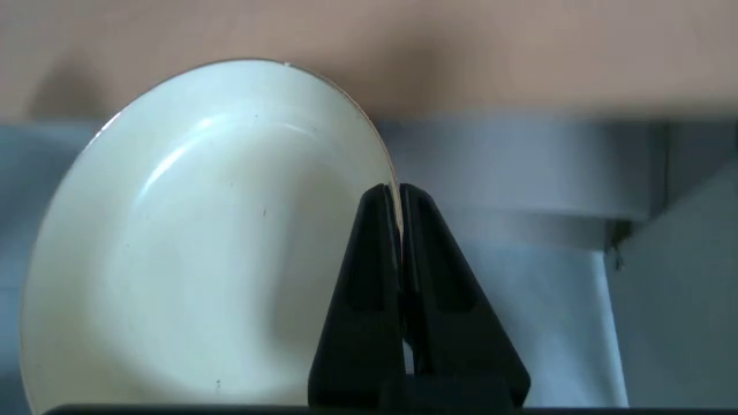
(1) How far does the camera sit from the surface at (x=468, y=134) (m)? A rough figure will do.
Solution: Roughly 0.59 m from the viewpoint.
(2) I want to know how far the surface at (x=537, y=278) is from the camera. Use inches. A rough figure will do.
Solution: Roughly 33 in.
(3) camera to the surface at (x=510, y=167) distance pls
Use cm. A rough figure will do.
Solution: 55 cm or so.
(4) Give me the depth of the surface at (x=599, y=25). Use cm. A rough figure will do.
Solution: The depth is 20 cm.
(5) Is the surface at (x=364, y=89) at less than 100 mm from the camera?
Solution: Nope.
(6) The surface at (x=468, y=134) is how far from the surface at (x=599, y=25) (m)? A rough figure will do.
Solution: It's about 0.39 m.
